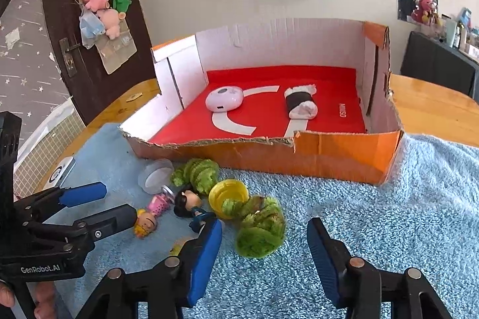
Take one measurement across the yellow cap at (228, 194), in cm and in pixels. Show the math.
Real size: about 3.1 cm
Endpoints: (214, 211), (240, 181)
Size in the image = sqrt((240 - 214)^2 + (211 - 181)^2) = 40 px
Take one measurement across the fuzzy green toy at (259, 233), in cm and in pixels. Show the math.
Real size: about 3.7 cm
Endpoints: (248, 200), (267, 255)
Size in the image = sqrt((267 - 248)^2 + (255 - 200)^2) = 58 px
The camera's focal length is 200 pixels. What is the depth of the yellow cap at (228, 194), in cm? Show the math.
Distance from the camera = focal length * real size / size in the image = 200 * 3.1 / 40 = 15.5 cm
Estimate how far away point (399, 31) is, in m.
0.802
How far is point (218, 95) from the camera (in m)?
0.253
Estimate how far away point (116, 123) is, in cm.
34.7
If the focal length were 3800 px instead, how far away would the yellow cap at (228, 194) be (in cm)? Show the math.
Distance from the camera = focal length * real size / size in the image = 3800 * 3.1 / 40 = 294.5 cm
